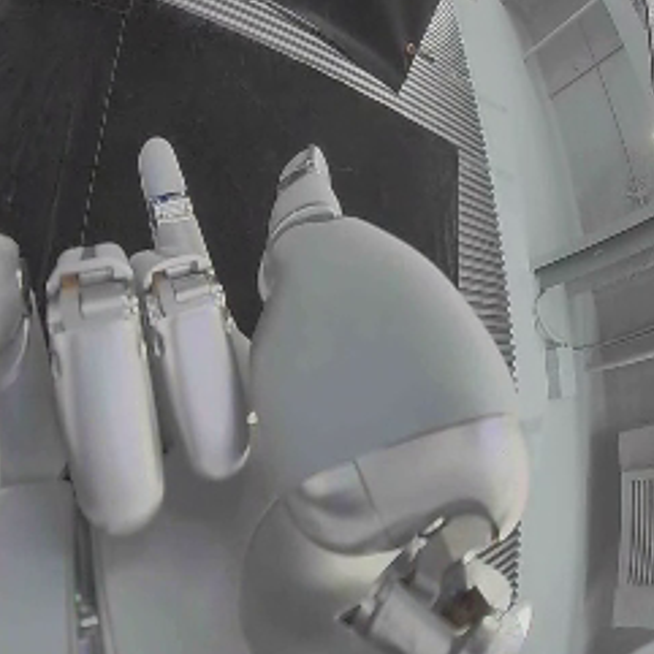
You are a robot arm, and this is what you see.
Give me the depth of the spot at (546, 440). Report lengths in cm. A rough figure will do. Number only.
167
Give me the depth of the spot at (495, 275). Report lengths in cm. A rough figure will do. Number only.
145
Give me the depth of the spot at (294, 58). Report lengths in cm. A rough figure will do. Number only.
86
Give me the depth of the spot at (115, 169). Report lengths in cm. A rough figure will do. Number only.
62
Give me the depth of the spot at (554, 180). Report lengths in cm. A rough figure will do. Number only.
202
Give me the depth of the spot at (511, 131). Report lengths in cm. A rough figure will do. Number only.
175
